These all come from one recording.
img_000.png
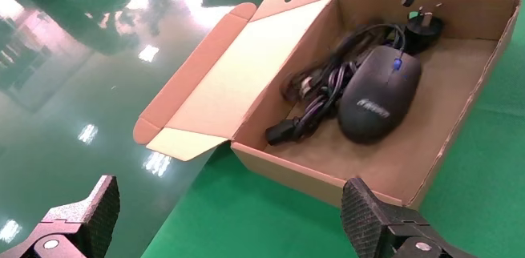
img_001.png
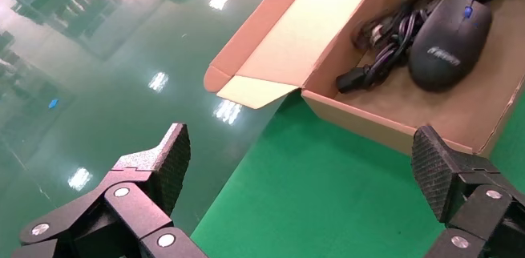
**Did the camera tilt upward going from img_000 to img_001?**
no

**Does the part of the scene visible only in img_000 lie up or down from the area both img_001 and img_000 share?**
up

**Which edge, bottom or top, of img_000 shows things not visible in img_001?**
top

